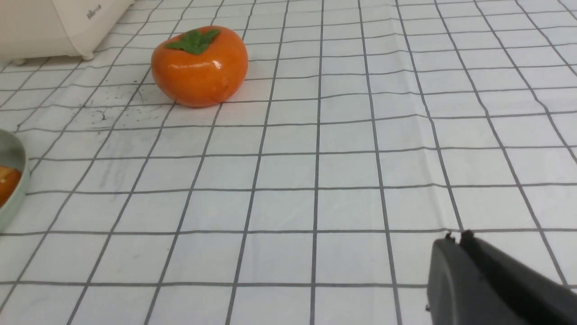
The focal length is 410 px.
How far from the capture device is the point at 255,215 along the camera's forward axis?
0.955 ft

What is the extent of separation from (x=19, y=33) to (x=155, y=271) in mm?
348

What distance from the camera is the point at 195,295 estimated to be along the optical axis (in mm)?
249

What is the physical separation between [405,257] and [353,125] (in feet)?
0.46

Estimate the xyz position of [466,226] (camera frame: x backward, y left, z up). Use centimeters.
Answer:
(-26.9, -11.1, -3.7)

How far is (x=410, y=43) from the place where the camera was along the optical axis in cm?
45.6

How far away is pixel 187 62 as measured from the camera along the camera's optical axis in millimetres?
357

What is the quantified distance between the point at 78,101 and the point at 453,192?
376 millimetres

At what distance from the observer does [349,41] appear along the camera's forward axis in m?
0.47

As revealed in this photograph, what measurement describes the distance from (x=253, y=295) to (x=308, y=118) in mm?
178

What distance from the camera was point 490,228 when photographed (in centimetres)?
26.6

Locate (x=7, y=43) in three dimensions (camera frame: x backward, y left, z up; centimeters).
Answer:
(-45.3, 32.1, 14.0)

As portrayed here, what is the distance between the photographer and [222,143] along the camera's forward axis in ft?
1.17

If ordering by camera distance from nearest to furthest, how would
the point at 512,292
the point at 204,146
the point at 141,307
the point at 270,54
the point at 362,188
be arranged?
the point at 512,292 → the point at 141,307 → the point at 362,188 → the point at 204,146 → the point at 270,54

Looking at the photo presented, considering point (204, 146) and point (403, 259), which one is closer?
point (403, 259)

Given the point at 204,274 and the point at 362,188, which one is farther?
the point at 362,188

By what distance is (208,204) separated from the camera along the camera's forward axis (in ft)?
0.99

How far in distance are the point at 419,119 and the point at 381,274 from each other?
16.1 cm

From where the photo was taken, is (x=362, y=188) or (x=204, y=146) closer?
(x=362, y=188)

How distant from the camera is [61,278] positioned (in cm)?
26.7

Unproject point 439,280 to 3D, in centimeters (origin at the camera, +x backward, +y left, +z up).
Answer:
(-9.4, -3.3, -2.5)

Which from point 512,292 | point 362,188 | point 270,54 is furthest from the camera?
point 270,54

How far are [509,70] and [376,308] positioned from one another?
0.950 feet
